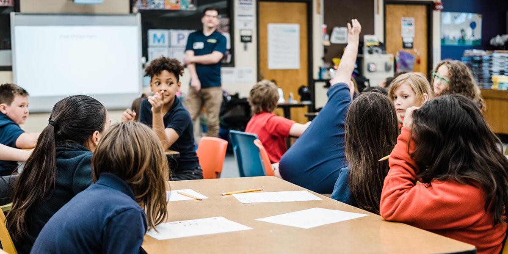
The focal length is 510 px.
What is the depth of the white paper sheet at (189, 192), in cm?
196.2
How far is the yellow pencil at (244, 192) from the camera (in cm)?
199.2
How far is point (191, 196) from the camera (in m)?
1.95
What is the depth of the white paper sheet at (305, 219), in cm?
158.3
